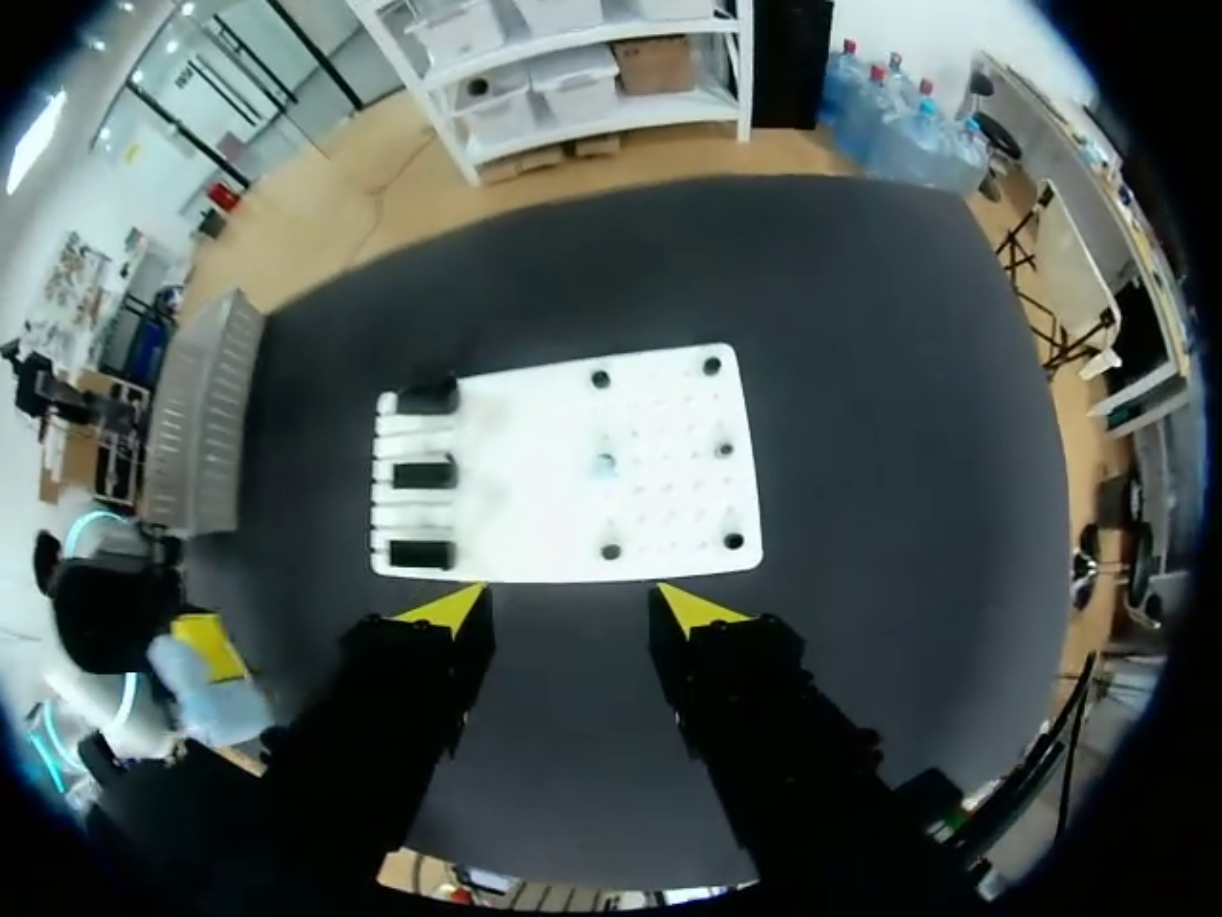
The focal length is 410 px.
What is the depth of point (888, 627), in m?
0.211
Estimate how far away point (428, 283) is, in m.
0.357
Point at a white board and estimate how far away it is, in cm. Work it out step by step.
Position in the image: (579, 469)
Opposite edges: (546, 365), (571, 582)
Apparent size = sqrt((571 - 546)^2 + (582 - 365)^2) = 218 px
Actual size: about 15.8 cm
Depth = focal length * actual size / apparent size = 410 * 15.8 / 218 = 29.7 cm
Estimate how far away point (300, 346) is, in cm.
38.6
